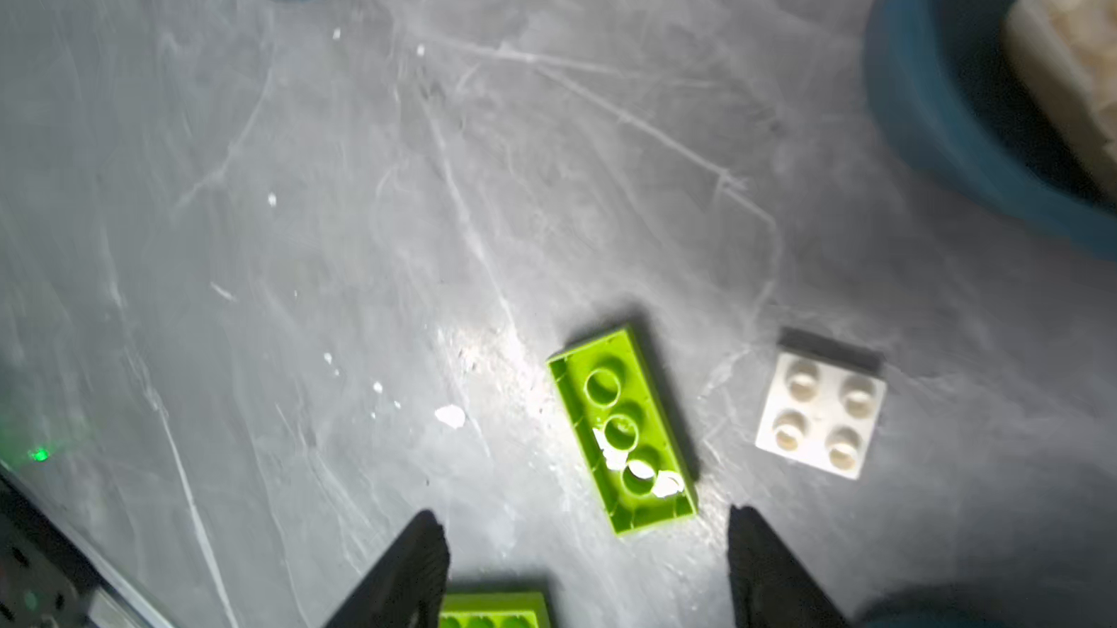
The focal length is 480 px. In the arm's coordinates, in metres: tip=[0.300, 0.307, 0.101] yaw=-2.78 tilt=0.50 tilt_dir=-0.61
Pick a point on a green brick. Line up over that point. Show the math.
Green brick: at (620, 429)
Spot straight below the gripper: (636, 400)
Offset right in the image ≈ -0.006 m
Offset up in the image ≈ -0.011 m
Image right, in the arm's axes = (cos(yaw), sin(yaw)) = (cos(-2.78), sin(-2.78)) = (-0.935, -0.354)
Image up, in the arm's axes = (-sin(yaw), cos(yaw)) = (0.354, -0.935)
Move = offset right * image right + offset up * image up = -0.006 * (-0.935, -0.354) + (-0.011) * (0.354, -0.935) = (0.002, 0.012) m
New position = tip + move = (0.300, 0.307) + (0.002, 0.012) = (0.302, 0.319) m
Distance to move = sqrt(0.002^2 + 0.012^2) = 0.012 m
Lined up before the move (within 0.02 m)? 0.012 < 0.02, so yes
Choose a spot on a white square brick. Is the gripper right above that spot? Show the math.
White square brick: at (820, 415)
Spot straight below the gripper: (636, 400)
Offset right in the image ≈ 0.057 m
Offset up in the image ≈ 0.002 m
Image right, in the arm's axes = (cos(yaw), sin(yaw)) = (cos(-2.78), sin(-2.78)) = (-0.935, -0.354)
Image up, in the arm's axes = (-sin(yaw), cos(yaw)) = (0.354, -0.935)
Move = offset right * image right + offset up * image up = 0.057 * (-0.935, -0.354) + 0.002 * (0.354, -0.935) = (-0.053, -0.022) m
New position = tip + move = (0.300, 0.307) + (-0.053, -0.022) = (0.247, 0.285) m
Distance to move = sqrt((-0.053)^2 + (-0.022)^2) = 0.057 m
Lined up (within 0.02 m)? 0.057 >= 0.02, so no
